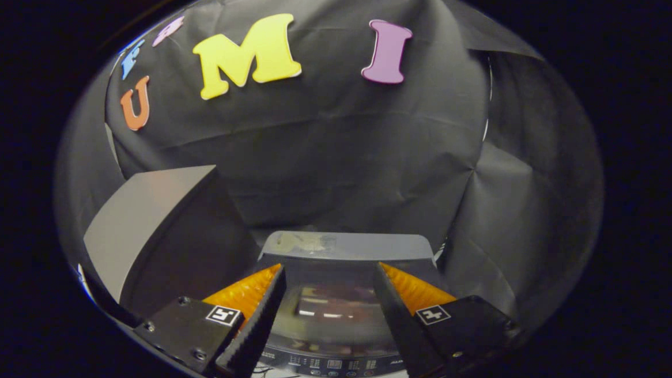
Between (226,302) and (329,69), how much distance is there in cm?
45.2

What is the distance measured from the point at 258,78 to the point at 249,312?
45.7 centimetres

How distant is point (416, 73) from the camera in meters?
0.322

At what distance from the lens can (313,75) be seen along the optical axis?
0.330m

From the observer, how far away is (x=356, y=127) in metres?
0.427

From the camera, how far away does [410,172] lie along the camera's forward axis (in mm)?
503

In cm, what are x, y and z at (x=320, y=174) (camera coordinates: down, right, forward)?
(-4.5, -4.2, 51.1)

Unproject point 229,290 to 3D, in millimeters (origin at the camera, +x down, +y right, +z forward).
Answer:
(76, -71, 90)

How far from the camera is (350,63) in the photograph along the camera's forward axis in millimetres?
312

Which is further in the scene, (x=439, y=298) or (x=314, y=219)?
(x=314, y=219)

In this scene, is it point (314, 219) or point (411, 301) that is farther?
point (314, 219)

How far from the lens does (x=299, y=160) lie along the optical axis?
481 millimetres

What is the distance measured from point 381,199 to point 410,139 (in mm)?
227

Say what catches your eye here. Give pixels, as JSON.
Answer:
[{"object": "grey box", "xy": [148, 233]}, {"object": "washing machine", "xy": [332, 308]}, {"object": "control panel", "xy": [332, 364]}]

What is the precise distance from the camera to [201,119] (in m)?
0.365

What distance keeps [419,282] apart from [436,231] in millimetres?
543

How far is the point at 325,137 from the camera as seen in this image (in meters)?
0.442

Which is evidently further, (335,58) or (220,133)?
(220,133)
